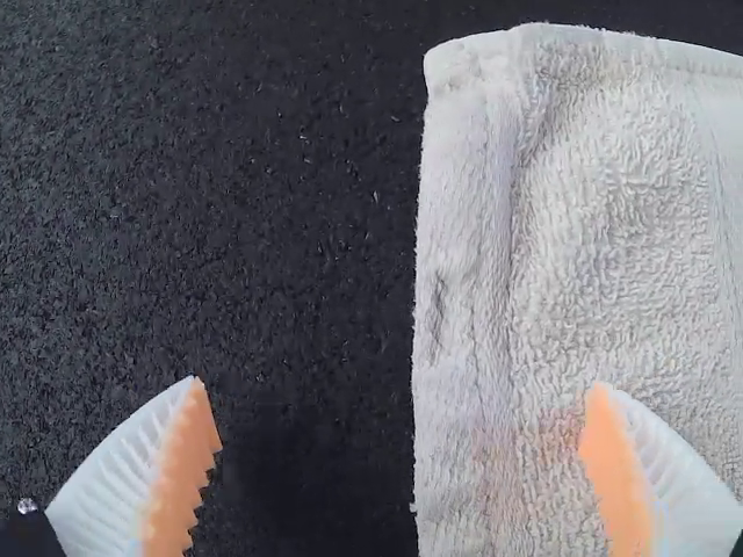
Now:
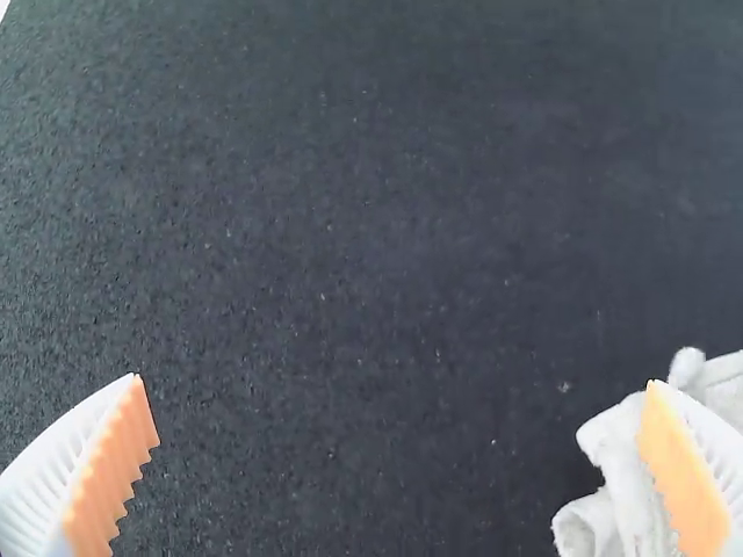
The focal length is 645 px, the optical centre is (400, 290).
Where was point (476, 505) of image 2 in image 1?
out of view
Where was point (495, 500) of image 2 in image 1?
out of view
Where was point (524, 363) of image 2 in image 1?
out of view
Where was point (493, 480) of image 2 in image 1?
out of view
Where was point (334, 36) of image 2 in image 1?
out of view
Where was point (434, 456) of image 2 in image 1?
out of view
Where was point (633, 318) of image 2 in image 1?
out of view
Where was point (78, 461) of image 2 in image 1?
on the gripper
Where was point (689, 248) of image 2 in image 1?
out of view
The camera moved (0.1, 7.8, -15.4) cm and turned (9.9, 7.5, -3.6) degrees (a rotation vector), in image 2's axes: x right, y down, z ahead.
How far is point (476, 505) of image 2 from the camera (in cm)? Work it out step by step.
In image 1: out of view, so can't triangulate
Estimated depth ≈ 21.2 cm
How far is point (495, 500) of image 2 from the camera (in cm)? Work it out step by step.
In image 1: out of view, so can't triangulate
Estimated depth ≈ 21.3 cm
